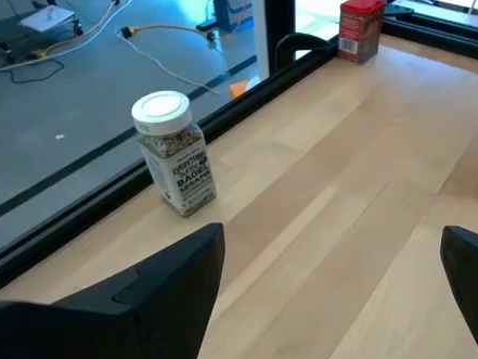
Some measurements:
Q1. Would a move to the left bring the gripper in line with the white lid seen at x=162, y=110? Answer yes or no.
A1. Yes.

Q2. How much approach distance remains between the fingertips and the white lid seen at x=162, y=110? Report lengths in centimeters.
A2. 17.5 centimeters.

